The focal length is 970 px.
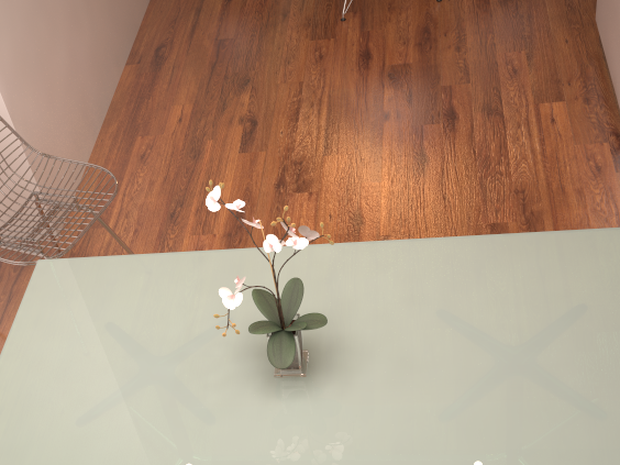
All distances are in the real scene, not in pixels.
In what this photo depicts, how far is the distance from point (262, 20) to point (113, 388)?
304cm

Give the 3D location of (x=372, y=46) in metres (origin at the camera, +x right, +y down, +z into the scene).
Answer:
(0.29, -0.89, 4.78)

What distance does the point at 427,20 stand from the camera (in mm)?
4893

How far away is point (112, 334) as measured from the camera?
2.68m

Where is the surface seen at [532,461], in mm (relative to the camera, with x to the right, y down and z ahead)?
(496, 513, 2199)

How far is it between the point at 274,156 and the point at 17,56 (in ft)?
3.77

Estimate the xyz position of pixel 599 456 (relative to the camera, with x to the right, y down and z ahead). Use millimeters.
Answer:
(638, 498, 2189)

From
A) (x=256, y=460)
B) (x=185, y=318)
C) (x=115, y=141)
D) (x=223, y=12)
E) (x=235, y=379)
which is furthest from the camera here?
(x=223, y=12)

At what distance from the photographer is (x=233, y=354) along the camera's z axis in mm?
2565

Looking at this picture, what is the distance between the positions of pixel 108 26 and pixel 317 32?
40.9 inches

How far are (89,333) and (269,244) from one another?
0.78 metres

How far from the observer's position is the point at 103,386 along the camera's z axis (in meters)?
2.53

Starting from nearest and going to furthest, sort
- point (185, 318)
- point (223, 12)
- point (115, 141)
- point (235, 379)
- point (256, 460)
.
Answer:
point (256, 460) → point (235, 379) → point (185, 318) → point (115, 141) → point (223, 12)

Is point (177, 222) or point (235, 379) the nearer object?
point (235, 379)

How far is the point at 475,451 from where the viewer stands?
224 cm

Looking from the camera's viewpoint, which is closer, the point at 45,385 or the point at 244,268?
the point at 45,385

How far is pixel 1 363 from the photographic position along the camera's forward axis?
2.65 meters

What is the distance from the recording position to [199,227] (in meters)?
3.91

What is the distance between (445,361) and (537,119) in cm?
195

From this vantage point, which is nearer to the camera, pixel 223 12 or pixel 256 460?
pixel 256 460

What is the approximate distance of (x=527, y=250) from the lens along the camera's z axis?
2728 mm

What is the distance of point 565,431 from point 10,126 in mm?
2217

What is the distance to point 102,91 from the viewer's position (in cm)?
464
